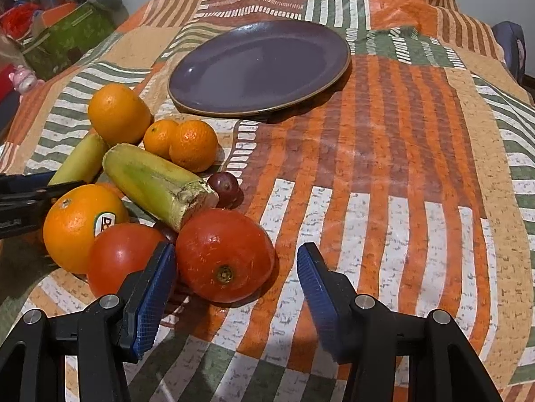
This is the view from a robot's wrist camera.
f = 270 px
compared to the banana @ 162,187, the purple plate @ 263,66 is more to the right in this shot.
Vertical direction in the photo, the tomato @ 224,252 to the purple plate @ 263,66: up.
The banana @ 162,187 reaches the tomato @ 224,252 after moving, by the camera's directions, 0.034 metres right, 0.025 metres down and 0.035 metres back.
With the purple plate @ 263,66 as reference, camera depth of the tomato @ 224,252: closer.
